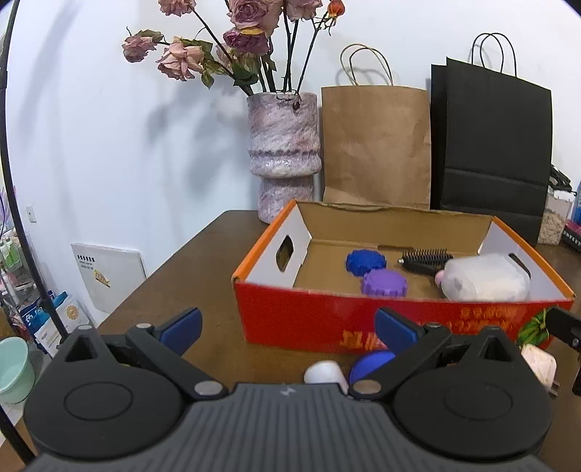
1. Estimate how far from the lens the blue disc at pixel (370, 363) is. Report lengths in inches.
7.6 in.
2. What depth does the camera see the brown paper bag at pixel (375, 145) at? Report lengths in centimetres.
44.7 cm.
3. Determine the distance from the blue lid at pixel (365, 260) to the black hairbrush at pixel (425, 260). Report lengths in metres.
0.086 m.
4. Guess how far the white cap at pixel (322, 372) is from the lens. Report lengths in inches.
6.9 in.
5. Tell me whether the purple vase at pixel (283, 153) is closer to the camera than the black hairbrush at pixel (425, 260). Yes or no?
No.
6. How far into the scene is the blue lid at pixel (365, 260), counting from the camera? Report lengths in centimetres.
33.9 cm.
